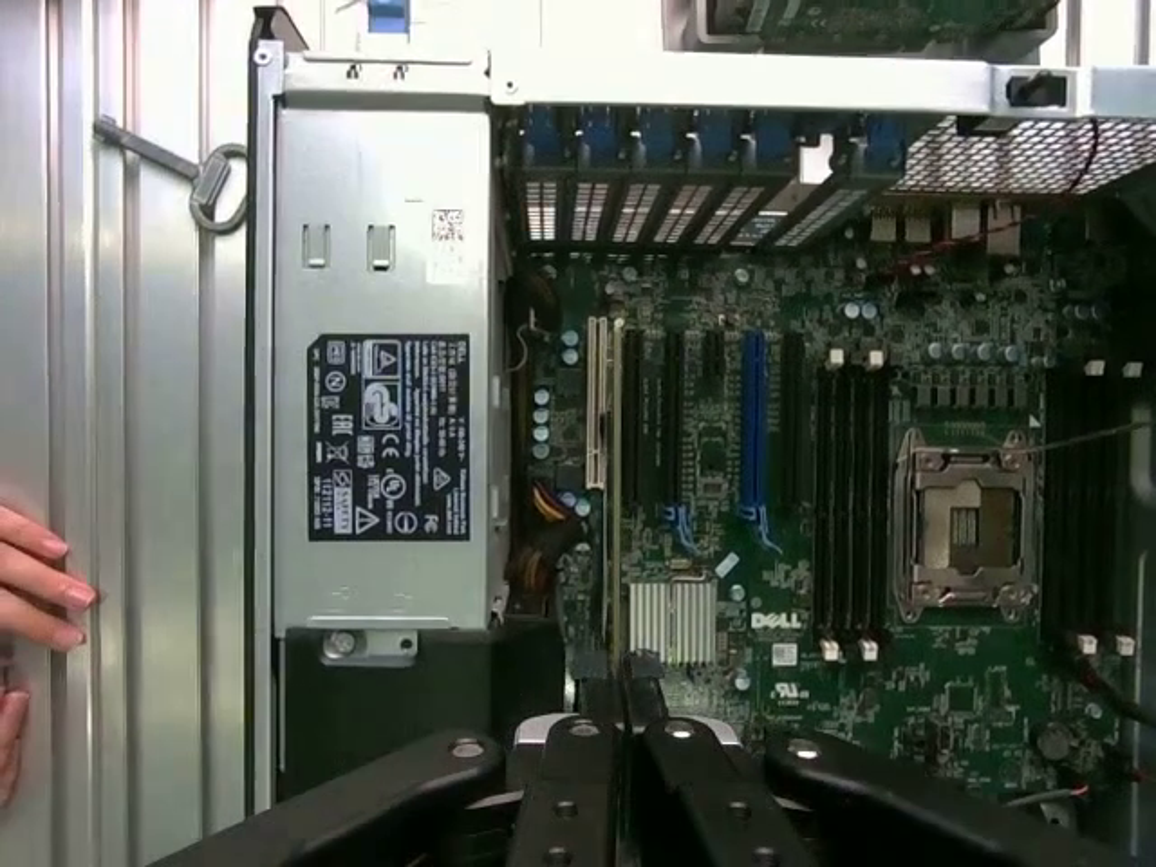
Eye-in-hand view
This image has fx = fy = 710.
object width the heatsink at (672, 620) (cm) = 4.5
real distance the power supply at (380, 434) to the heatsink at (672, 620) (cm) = 20.3
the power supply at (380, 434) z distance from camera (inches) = 8.7
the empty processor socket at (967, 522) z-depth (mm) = 373
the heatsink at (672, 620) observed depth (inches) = 14.3
